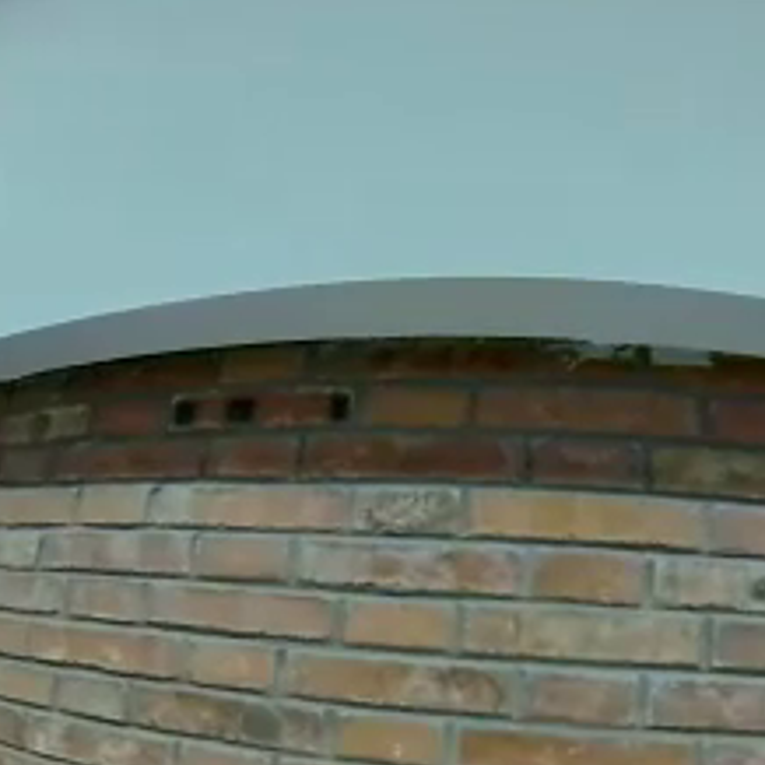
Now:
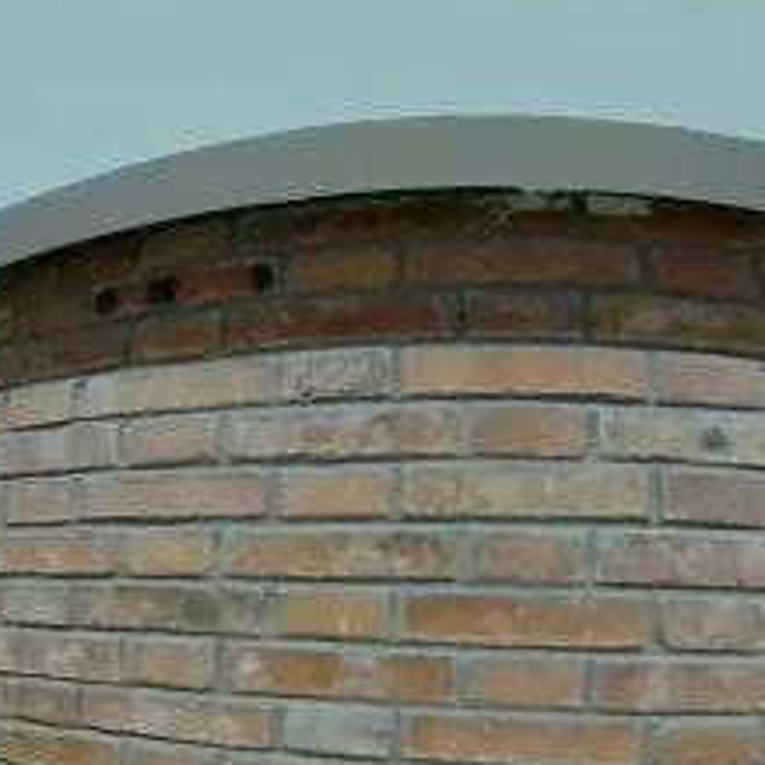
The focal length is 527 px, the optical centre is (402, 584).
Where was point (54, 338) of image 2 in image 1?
[131, 441]
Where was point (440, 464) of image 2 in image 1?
[501, 605]
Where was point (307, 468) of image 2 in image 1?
[372, 598]
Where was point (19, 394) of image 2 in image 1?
[93, 491]
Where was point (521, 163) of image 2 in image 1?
[594, 320]
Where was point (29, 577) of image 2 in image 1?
[90, 670]
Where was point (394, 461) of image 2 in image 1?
[458, 598]
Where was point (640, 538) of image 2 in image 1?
[689, 684]
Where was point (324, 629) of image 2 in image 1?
[379, 754]
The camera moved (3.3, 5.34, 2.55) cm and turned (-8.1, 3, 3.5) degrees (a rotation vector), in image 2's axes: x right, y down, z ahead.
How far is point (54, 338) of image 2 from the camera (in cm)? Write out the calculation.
Match in image 1: (131, 441)
Lens distortion: too large to triangulate
Depth ≈ 51.9 cm
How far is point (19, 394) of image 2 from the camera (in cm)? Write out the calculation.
Match in image 1: (93, 491)
Lens distortion: too large to triangulate
Depth ≈ 52.8 cm
